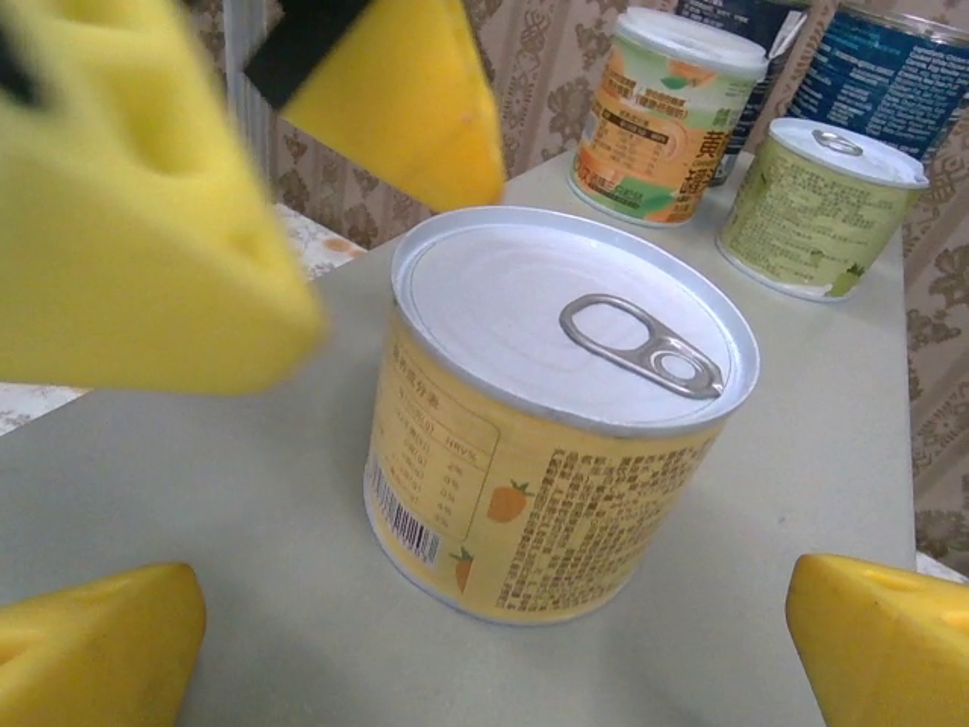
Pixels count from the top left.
To hold on to the pale pull-tab lid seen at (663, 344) with a single half-width crop, which side should I cut away, left or right?
(A) right (B) left
(B) left
Suppose a toy car drives from the pale pull-tab lid straight to the photo's right side. Does it have to cross the middle of the photo?
(A) yes (B) no
(B) no
